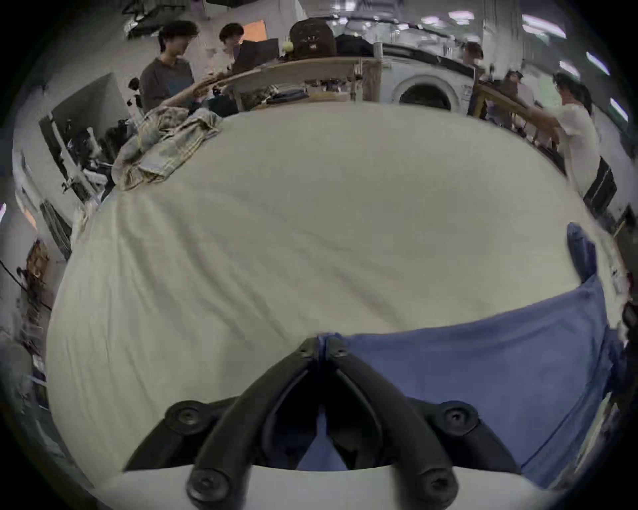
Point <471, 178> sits 215 millimeters from the camera.
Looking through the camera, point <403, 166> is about 228 millimeters away.
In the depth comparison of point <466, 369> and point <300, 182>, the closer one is point <466, 369>.
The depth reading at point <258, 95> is 1149 millimeters.
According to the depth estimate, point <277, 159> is 254 millimeters from the camera.
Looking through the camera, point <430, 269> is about 142 millimeters away.
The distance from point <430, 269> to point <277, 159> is 246 millimeters.
